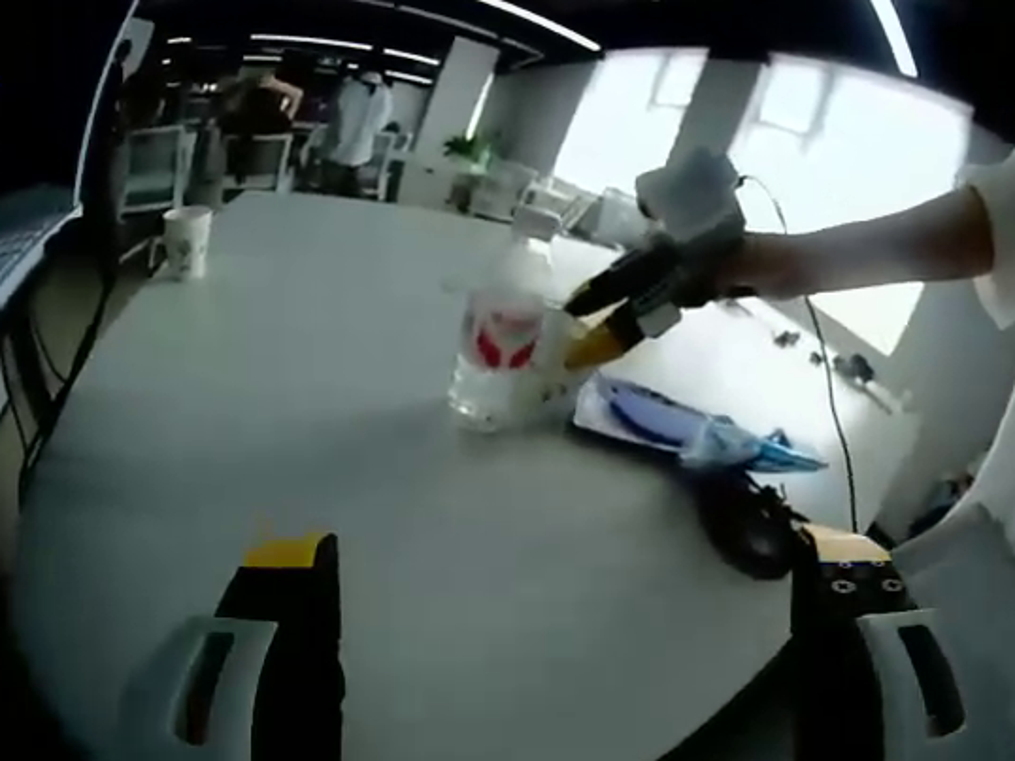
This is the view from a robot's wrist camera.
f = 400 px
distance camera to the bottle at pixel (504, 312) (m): 0.268
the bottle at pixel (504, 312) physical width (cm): 5.6
